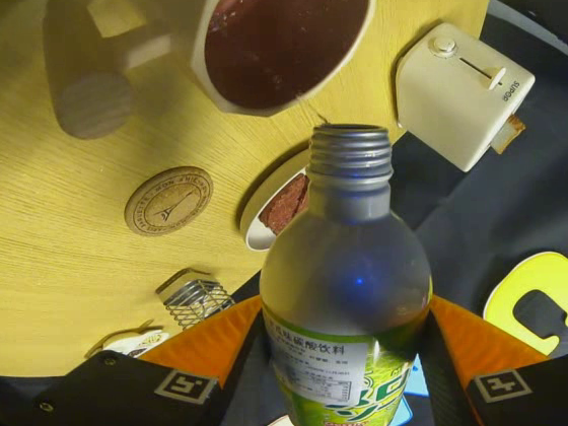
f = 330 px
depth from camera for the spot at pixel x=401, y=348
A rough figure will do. Depth: 11 centimetres.
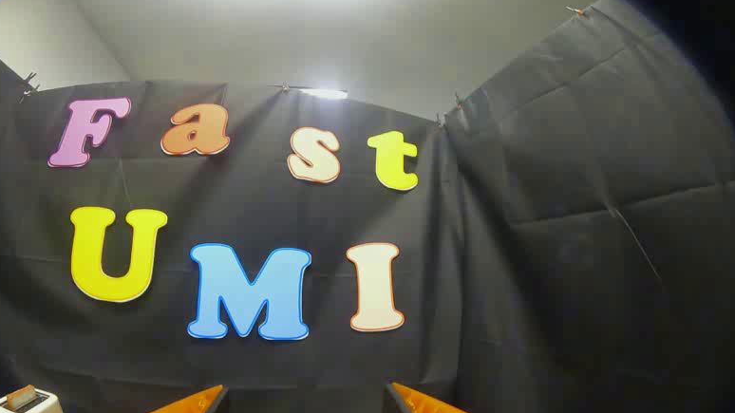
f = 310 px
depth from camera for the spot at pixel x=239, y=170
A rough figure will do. Depth: 84 centimetres.
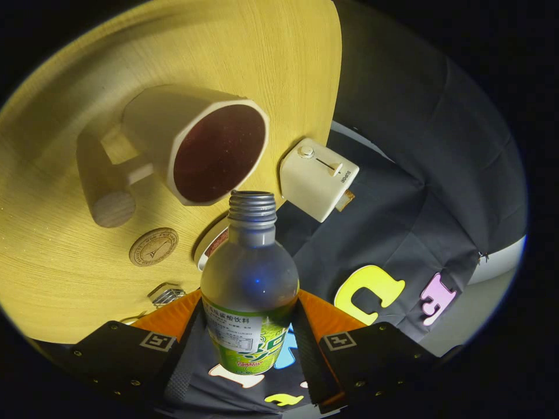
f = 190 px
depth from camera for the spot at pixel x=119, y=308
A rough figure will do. Depth: 22 centimetres.
